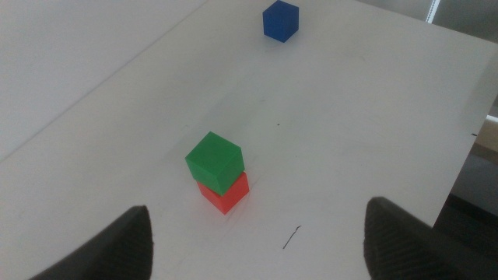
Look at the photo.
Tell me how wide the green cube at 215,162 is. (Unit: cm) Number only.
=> 6.5
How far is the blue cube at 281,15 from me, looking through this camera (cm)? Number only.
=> 70.6
